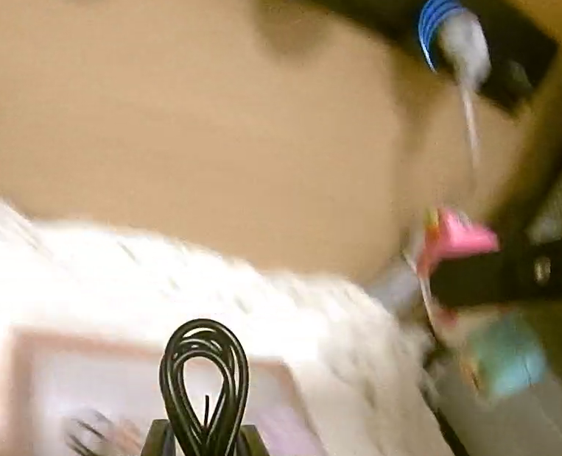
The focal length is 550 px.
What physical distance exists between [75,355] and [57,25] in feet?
0.717

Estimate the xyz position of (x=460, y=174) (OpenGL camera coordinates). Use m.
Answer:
(0.171, 0.054, -0.505)

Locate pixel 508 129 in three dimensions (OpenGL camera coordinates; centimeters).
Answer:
(21.9, 9.9, -49.5)

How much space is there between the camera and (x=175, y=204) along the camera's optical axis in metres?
0.416

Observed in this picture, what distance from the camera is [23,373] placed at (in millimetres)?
318

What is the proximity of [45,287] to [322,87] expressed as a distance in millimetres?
247

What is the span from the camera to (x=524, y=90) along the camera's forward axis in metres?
0.457

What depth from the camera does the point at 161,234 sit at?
0.425 meters

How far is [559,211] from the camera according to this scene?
458mm

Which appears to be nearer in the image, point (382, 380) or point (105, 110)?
point (105, 110)

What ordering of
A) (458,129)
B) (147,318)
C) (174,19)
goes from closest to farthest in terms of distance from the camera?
(174,19)
(147,318)
(458,129)

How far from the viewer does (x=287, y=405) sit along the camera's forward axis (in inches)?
15.84

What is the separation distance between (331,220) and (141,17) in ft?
0.769

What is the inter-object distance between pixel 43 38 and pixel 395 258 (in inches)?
14.48

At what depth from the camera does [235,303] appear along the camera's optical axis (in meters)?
0.468

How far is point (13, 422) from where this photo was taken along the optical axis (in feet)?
0.996

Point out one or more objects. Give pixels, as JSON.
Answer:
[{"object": "bundled black cable", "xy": [205, 387]}]
